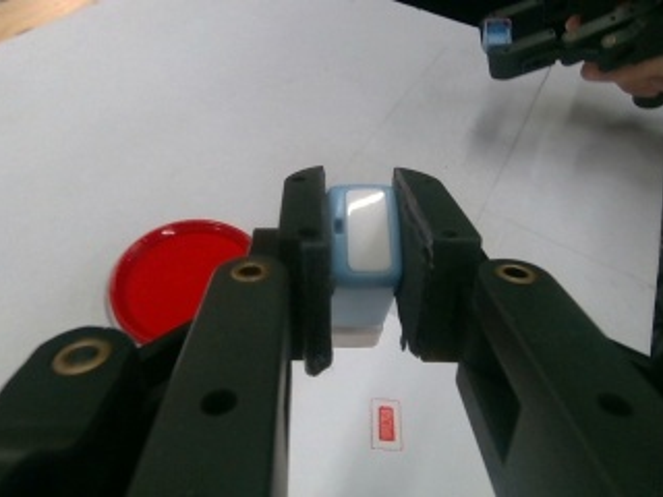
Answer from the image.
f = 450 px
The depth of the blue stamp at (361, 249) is 0.101 m.
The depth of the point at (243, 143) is 0.306 m.
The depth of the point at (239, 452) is 0.047 m.
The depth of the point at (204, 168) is 0.286 m.
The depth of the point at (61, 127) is 0.297 m.
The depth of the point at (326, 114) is 0.337 m.
